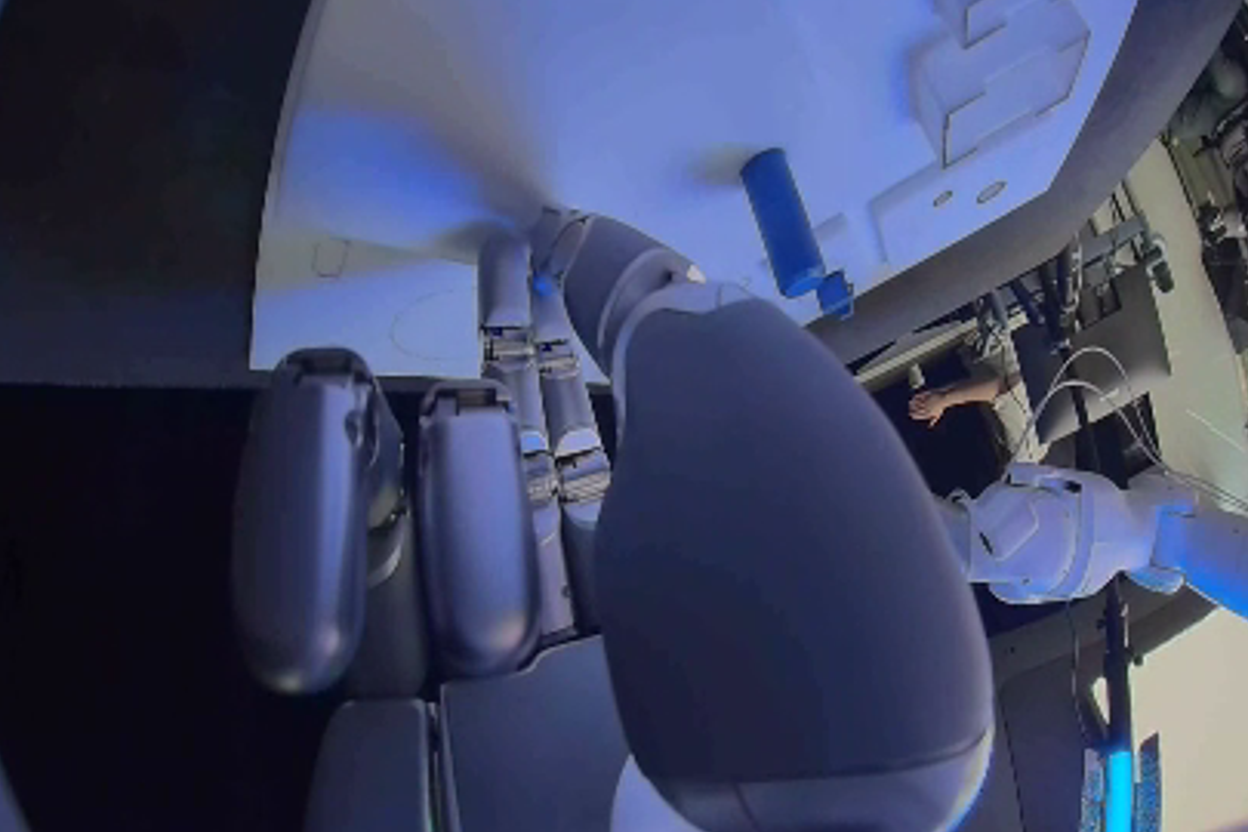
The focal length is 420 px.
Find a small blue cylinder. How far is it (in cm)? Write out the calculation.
Location: (787, 235)
Opposite edges: (760, 156), (805, 290)
Apparent size = √((805 - 760)² + (290 - 156)²) = 141 px
Physical size ≈ 4.1 cm
Depth = focal length · physical size / apparent size = 420 · 4.1 / 141 = 12.2 cm
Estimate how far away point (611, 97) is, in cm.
10.8
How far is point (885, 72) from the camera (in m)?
0.120
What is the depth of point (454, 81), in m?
0.086
